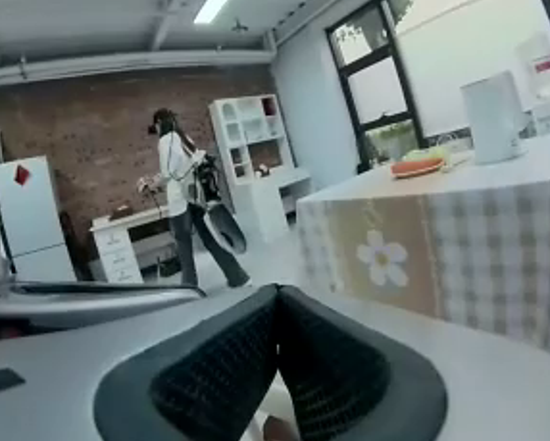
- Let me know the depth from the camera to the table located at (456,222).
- 0.59 m.
